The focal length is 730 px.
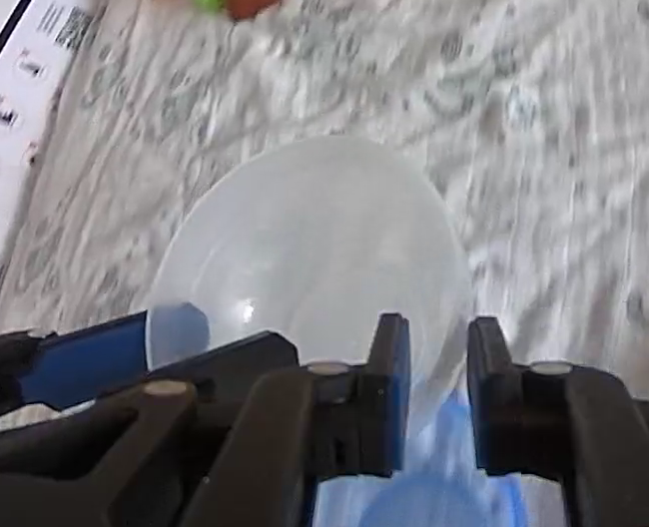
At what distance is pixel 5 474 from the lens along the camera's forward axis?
0.073 metres

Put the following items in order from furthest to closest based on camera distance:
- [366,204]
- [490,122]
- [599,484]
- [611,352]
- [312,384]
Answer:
[490,122] > [611,352] > [366,204] > [312,384] > [599,484]

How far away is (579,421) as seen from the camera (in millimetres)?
82

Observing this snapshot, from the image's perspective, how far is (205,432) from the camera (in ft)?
0.297

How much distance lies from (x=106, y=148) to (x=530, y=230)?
0.969ft

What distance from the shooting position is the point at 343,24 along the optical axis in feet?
1.231

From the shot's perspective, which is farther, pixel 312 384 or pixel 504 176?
pixel 504 176

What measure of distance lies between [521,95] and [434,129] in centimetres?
4.1

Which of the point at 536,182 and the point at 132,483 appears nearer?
the point at 132,483

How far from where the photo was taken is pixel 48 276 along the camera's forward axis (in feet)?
1.456

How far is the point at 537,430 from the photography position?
3.84 inches

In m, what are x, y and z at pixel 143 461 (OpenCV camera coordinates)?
(-0.020, 0.022, 0.078)

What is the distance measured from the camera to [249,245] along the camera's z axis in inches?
7.44

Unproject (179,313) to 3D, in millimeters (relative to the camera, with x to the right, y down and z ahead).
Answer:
(-37, 13, 188)

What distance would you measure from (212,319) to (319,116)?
7.59 inches

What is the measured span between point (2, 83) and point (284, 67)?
0.299m

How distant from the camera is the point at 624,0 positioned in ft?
0.945
